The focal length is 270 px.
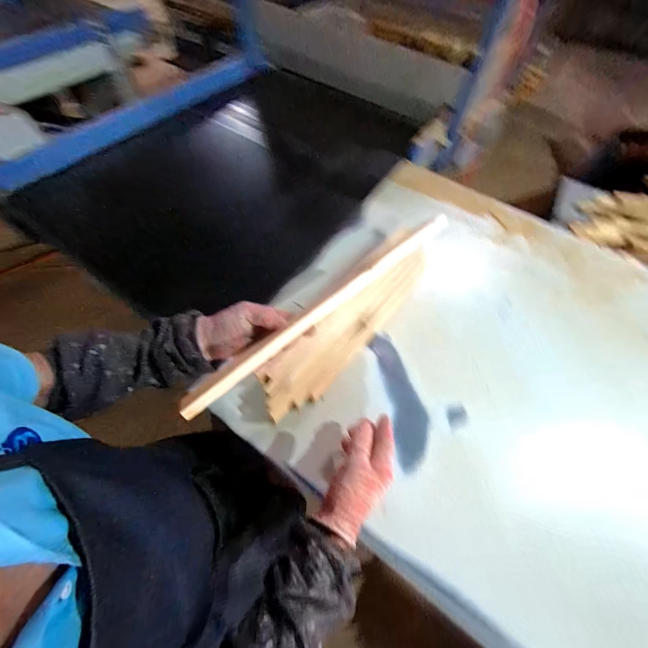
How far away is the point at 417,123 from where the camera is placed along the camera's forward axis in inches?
42.31

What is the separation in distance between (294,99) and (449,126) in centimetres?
69.3

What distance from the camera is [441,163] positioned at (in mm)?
1019

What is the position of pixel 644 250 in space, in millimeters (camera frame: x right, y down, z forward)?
(1090, -251, 933)

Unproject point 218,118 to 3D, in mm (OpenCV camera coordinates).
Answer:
(-388, -755, 1010)

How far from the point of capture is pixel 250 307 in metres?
0.402

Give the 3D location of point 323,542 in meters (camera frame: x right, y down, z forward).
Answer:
(-0.001, 0.260, 0.326)

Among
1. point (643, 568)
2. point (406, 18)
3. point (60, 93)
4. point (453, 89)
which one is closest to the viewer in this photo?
point (643, 568)

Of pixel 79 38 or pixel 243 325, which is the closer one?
pixel 243 325

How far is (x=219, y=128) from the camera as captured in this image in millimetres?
915

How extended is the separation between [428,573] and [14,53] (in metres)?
2.457

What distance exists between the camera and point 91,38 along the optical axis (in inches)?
53.62

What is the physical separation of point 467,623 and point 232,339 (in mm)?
523

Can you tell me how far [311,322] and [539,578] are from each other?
65.1cm

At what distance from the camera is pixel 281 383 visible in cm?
49.2

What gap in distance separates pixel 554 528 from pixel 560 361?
359 mm

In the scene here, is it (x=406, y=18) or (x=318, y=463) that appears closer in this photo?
(x=318, y=463)

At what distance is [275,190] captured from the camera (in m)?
1.055

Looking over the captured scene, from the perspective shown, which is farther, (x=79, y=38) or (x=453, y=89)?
(x=79, y=38)

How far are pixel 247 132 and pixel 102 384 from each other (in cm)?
101.6

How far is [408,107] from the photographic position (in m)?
1.045

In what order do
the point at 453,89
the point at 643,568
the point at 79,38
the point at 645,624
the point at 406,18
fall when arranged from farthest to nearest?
the point at 79,38 → the point at 406,18 → the point at 453,89 → the point at 643,568 → the point at 645,624

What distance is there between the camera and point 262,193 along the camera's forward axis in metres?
1.050
